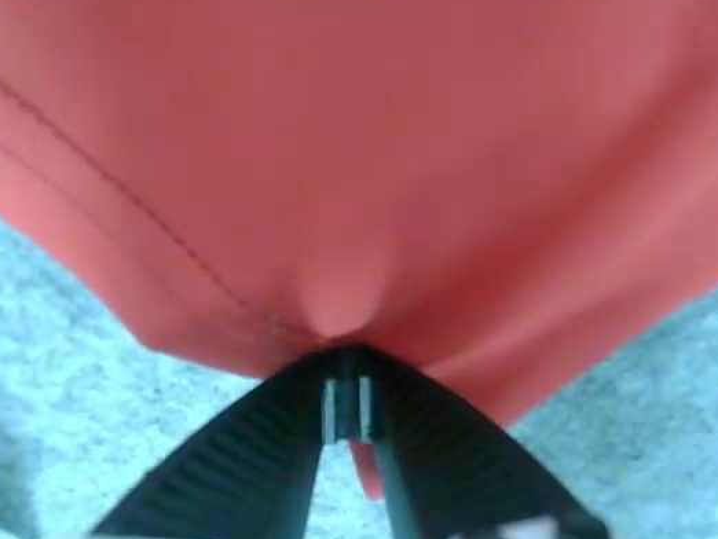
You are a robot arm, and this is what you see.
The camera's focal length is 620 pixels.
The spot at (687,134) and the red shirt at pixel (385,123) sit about 5.0 centimeters from each other.
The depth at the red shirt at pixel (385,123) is 10.3 centimeters.
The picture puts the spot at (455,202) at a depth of 11.1 centimeters.
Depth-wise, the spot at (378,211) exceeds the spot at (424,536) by 2.9 centimeters.
